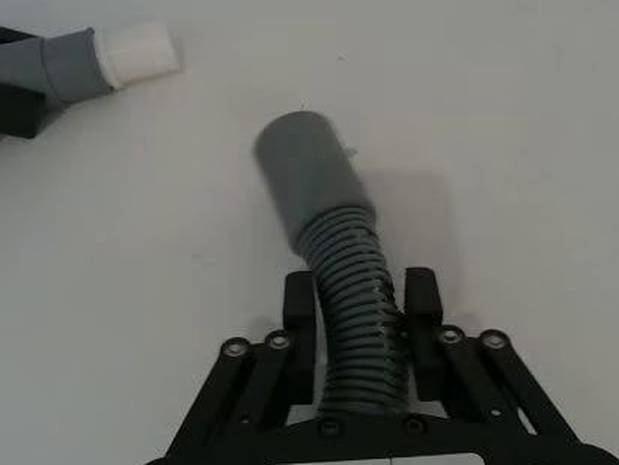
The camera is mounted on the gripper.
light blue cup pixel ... no light blue cup visible
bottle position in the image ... bottle not visible
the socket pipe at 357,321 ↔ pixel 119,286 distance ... 3 inches
